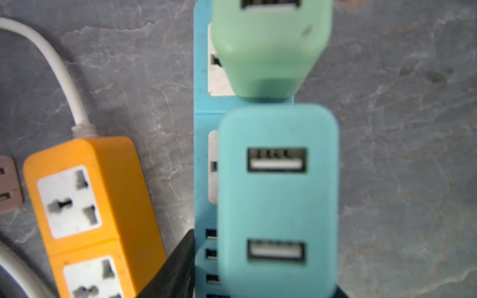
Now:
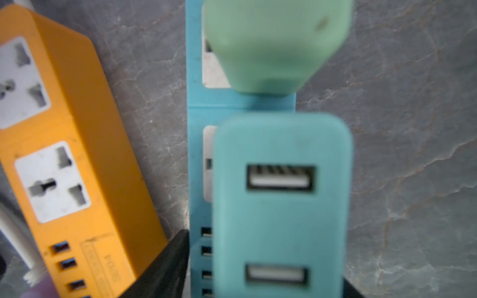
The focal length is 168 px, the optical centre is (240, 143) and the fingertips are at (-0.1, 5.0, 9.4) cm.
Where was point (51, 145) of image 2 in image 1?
[97, 258]
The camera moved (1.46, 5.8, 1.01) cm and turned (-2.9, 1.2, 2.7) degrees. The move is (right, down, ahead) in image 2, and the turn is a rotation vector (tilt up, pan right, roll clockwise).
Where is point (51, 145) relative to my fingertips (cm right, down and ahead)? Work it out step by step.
Same point in image 1: (97, 258)
Lens distortion: small
Corrected for the turn = (97, 258) rotated by (2.9, -1.2, -2.7) degrees = (101, 254)
Parallax in y = 254 - 145 = 109 px
Pixels from centre = 254 - 143 = 111 px
Depth = (focal length * move down - pixels from centre * move ahead) / parallax = (168 * 5.8 - 111 * 1.01) / 109 = (974.4 - 112.11) / 109 = 862.29 / 109 = 7.9 cm
Right of the camera = (x - centre x) * depth / focal length = (51 - 240) * 7.9 / 168 = -8.9 cm
Down from the camera = (y - centre y) * depth / focal length = (145 - 143) * 7.9 / 168 = 0.1 cm
Offset = (right, down, depth) - fingertips = (-8.9, 0.1, 7.9) - (-0.1, 5.0, 9.4) = (-8.8, -4.9, -1.5) cm
If I closed now, would that point be between the fingertips? no
